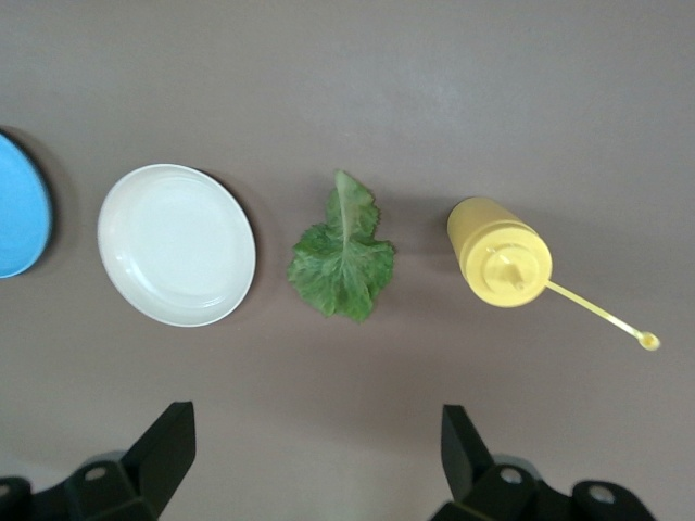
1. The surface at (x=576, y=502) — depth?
98 mm.
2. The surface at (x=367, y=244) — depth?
466 mm.
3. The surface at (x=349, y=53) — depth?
432 mm.
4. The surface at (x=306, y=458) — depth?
578 mm.
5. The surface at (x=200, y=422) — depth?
588 mm.
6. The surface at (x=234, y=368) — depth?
556 mm.
